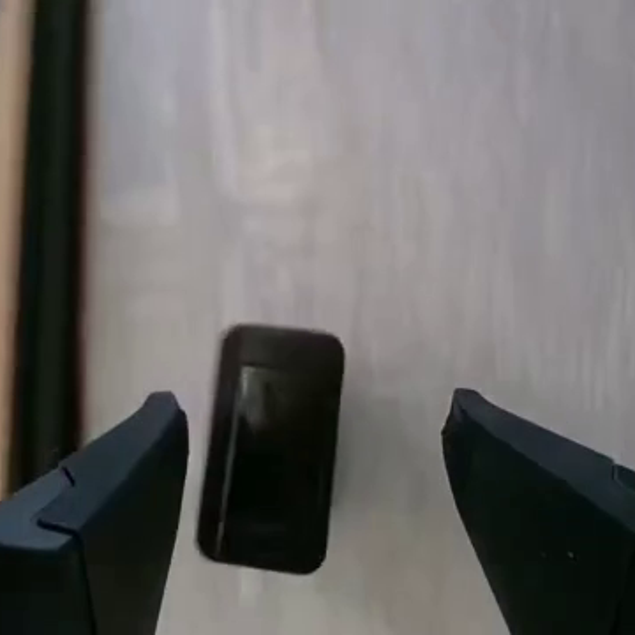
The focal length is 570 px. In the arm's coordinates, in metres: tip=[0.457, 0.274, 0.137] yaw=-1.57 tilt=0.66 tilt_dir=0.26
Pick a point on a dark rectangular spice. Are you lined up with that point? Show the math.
Dark rectangular spice: pixel (272, 448)
Where the gripper would land, going straight down: (327, 435)
Error right in the image ≈ -0.013 m
Error up in the image ≈ -0.003 m
Image right, in the arm's axes = (cos(yaw), sin(yaw)) = (cos(-1.57), sin(-1.57)) = (0.001, -1.000)
Image up, in the arm's axes = (-sin(yaw), cos(yaw)) = (1.000, 0.001)
Move = error right * image right + error up * image up = -0.013 * (0.001, -1.000) + (-0.003) * (1.000, 0.001) = (-0.003, 0.013) m
Goal = tip + move = (0.457, 0.274) + (-0.003, 0.013) = (0.454, 0.287) m
Distance to move = sqrt((-0.003)^2 + 0.013^2) = 0.013 m
Lined up (within 0.02 m)? 0.013 < 0.02, so yes
